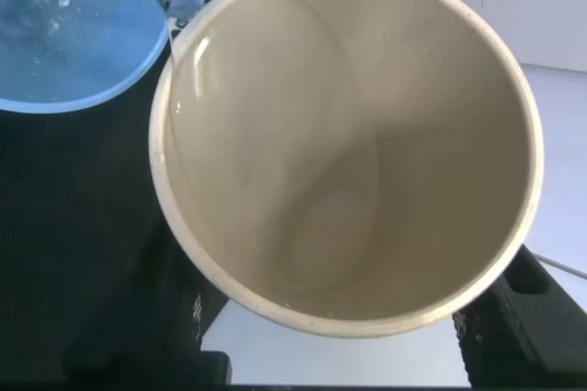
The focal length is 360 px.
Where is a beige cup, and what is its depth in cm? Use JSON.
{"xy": [345, 157], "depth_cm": 12.7}
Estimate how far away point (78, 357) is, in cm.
6.3
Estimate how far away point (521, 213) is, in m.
0.072
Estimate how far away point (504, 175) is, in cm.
8.2
